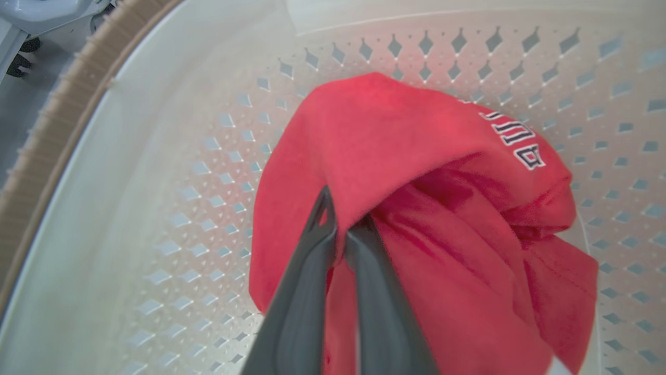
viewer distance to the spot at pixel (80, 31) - 0.348 metres
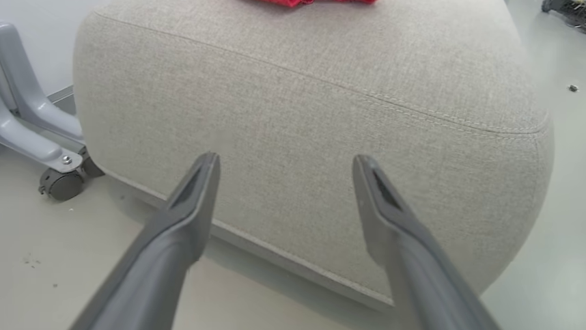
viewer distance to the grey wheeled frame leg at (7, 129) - 0.532 metres
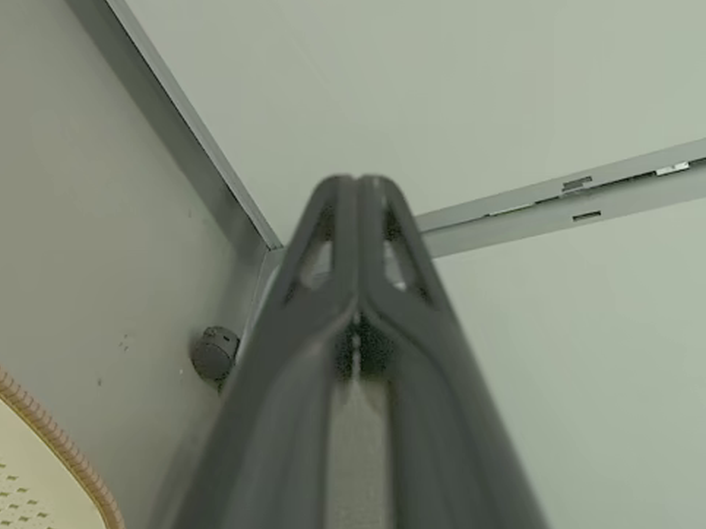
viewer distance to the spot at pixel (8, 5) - 0.700 metres
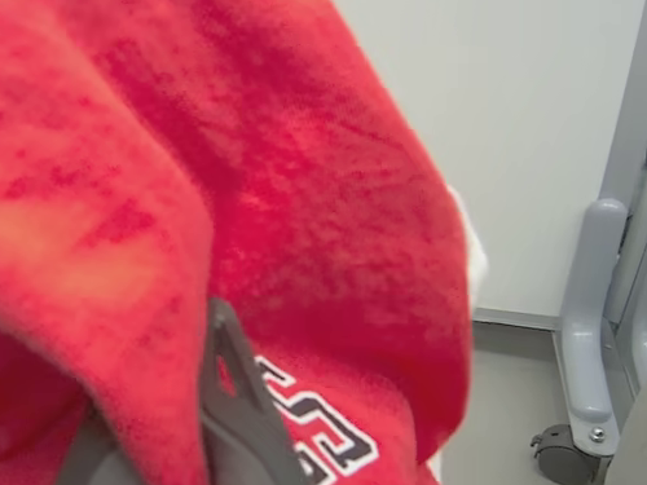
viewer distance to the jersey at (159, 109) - 0.099 metres
